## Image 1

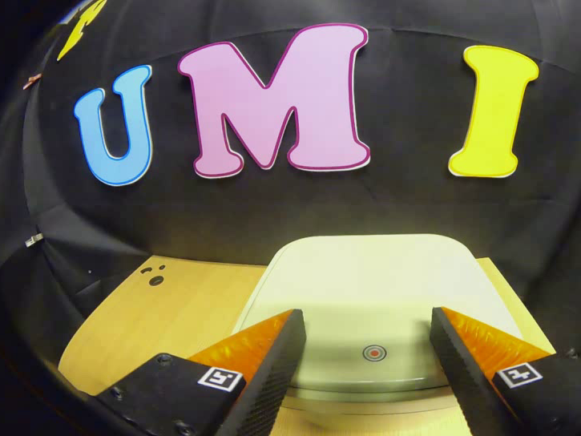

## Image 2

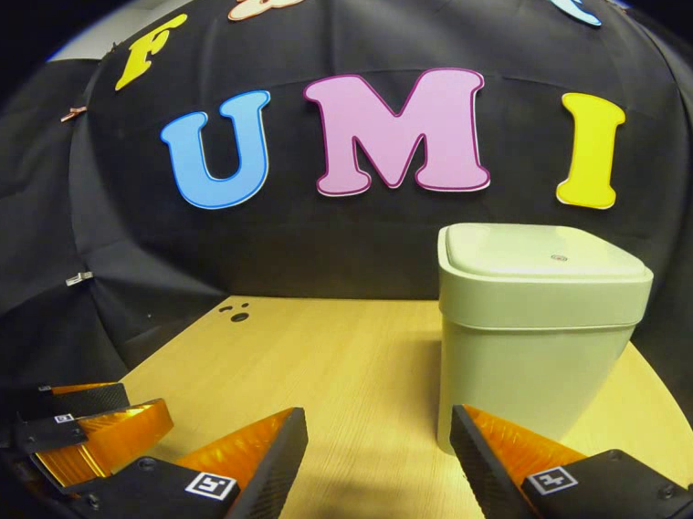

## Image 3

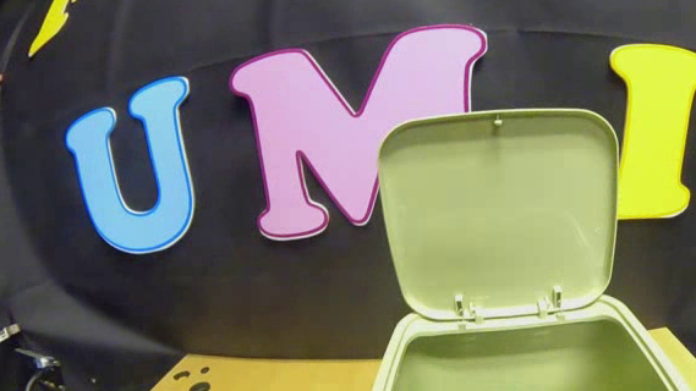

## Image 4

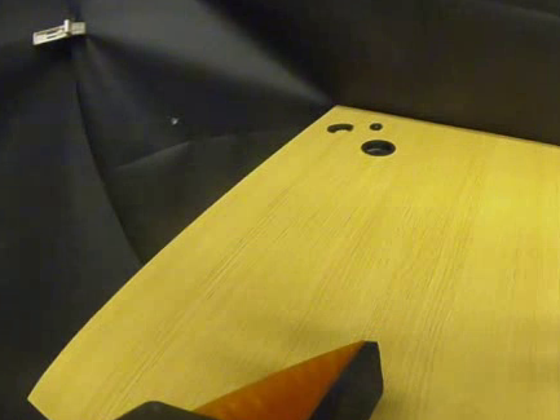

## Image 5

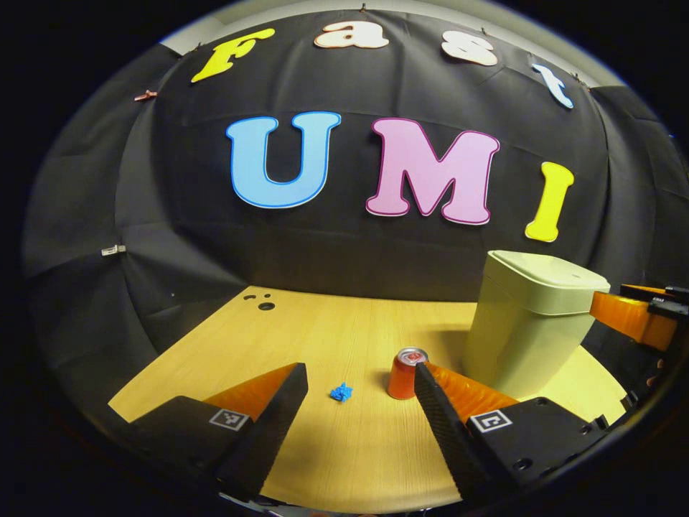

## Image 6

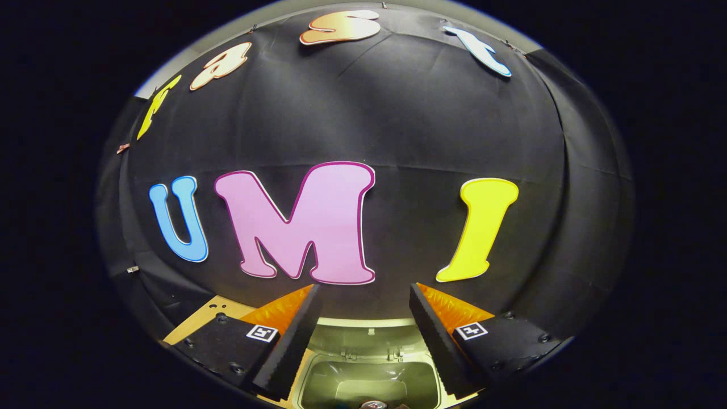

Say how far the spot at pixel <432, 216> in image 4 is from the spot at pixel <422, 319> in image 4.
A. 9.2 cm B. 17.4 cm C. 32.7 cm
B
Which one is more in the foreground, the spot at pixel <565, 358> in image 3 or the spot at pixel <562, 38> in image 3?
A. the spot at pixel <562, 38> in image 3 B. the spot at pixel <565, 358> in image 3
B
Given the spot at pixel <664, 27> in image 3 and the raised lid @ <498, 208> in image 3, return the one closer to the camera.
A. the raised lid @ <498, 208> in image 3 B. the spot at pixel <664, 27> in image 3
A
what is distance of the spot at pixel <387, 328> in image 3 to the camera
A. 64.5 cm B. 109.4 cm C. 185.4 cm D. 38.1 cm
A
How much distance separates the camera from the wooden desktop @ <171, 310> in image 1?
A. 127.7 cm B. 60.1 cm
B
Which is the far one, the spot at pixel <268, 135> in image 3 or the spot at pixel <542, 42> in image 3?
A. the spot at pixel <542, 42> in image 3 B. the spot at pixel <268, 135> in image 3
B
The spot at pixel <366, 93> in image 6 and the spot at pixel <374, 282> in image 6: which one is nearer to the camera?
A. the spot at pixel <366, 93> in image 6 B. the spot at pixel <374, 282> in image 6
A
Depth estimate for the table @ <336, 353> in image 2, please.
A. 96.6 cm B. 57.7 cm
B
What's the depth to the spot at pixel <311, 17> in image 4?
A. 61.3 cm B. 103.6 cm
A
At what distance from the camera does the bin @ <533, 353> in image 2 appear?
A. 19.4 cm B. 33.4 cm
A
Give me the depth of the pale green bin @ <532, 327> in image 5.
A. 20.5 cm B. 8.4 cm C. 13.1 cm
A
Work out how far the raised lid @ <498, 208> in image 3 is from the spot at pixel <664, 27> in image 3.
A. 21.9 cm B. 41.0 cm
B
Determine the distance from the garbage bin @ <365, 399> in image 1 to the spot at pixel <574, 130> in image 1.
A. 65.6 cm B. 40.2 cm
A
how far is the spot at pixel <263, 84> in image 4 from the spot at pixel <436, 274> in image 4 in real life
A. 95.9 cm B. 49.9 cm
B
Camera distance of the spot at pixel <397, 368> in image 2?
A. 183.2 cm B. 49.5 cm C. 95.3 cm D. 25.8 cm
B
